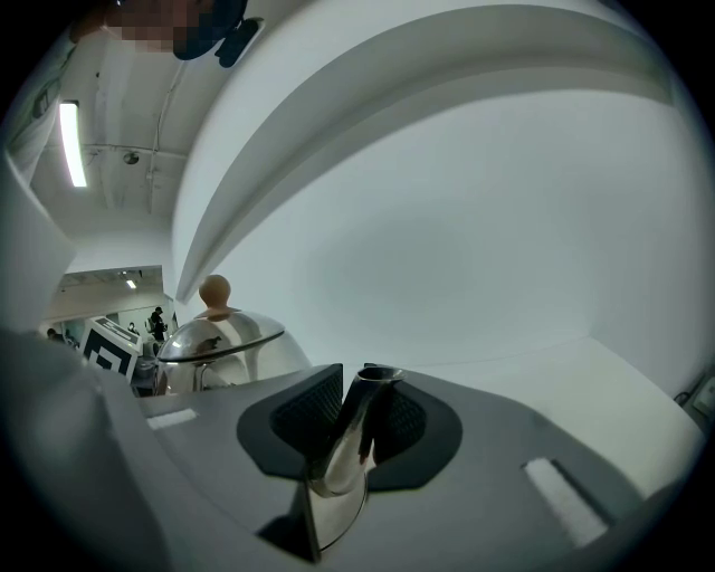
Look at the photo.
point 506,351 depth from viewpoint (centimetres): 26.1
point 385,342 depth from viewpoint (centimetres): 39.5
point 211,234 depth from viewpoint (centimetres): 76.1
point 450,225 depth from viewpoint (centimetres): 29.3
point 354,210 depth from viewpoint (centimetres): 38.9
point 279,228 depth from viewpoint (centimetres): 53.2
